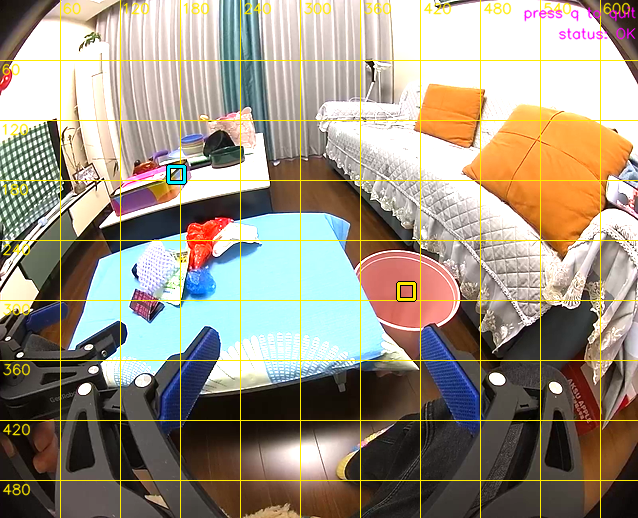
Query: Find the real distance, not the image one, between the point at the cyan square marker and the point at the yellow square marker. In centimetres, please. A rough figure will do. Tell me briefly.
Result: 78 cm or so.
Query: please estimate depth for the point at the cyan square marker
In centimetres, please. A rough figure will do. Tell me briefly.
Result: About 64 cm.
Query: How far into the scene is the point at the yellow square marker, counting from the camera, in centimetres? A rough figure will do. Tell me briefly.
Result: 65 cm.
